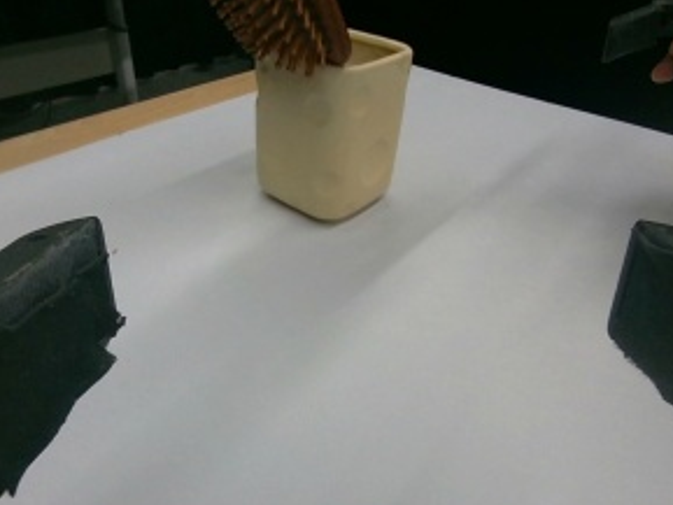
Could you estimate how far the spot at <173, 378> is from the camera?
Its depth is about 23.9 centimeters.
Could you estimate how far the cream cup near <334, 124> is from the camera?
Its depth is about 30.4 centimeters.
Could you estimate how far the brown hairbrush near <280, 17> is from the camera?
Its depth is about 26.2 centimeters.
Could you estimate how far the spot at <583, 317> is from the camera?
Its depth is about 30.0 centimeters.
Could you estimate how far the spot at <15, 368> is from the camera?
Its depth is about 6.3 centimeters.
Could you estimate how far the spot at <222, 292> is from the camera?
Its depth is about 29.0 centimeters.
